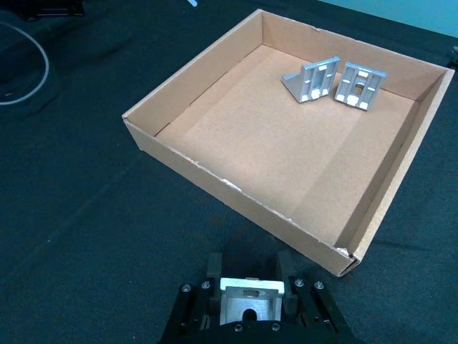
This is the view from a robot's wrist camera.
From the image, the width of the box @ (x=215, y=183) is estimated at 200 mm.
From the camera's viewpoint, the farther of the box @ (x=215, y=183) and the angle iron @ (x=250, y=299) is the box.
